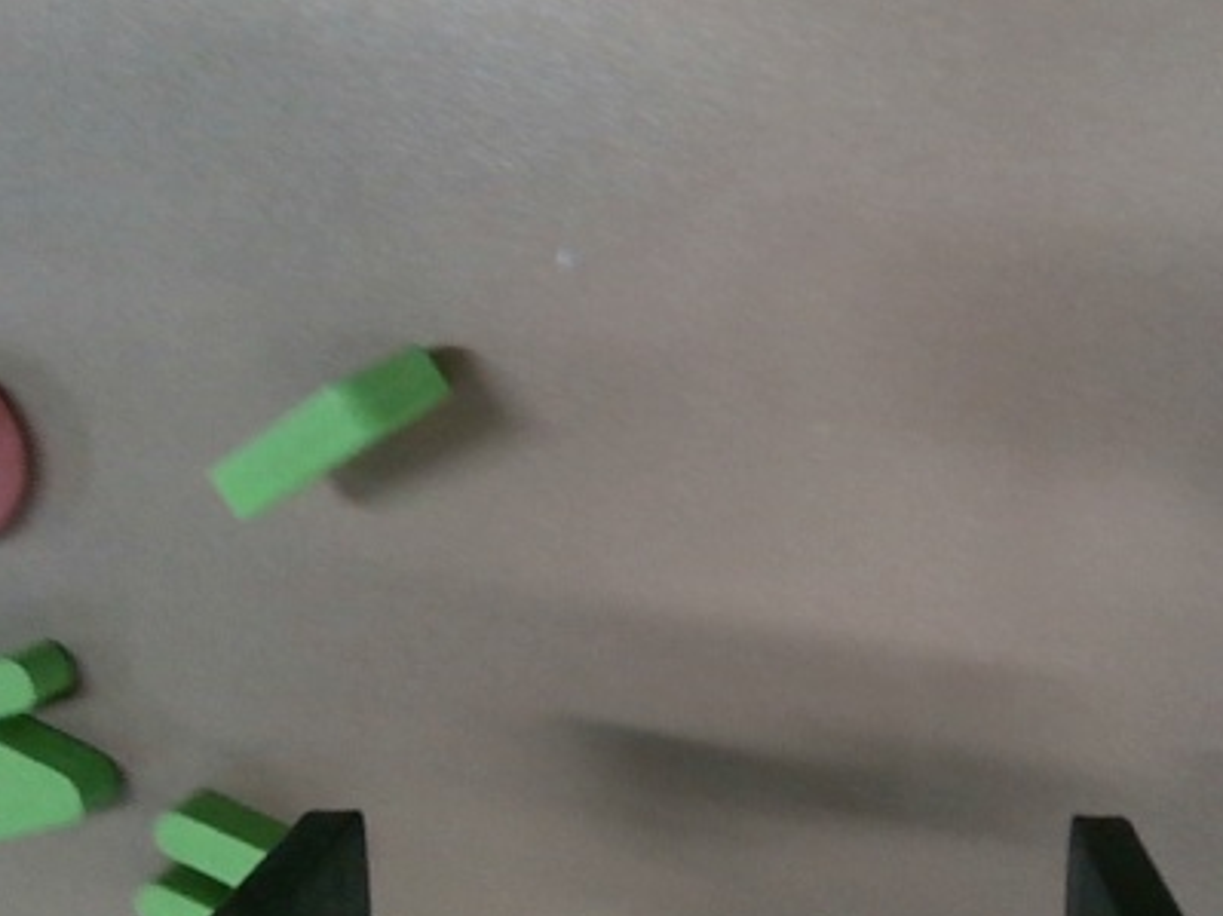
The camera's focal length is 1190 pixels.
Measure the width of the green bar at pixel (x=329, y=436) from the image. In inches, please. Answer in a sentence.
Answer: The breadth of the green bar at pixel (x=329, y=436) is about 0.4 in.
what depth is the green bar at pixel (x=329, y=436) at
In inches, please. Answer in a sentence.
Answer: In camera coordinates, the green bar at pixel (x=329, y=436) has a depth of 6.4 in.
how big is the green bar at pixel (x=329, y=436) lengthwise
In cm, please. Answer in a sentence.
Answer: The maximum extent of the green bar at pixel (x=329, y=436) is roughly 3.6 cm.
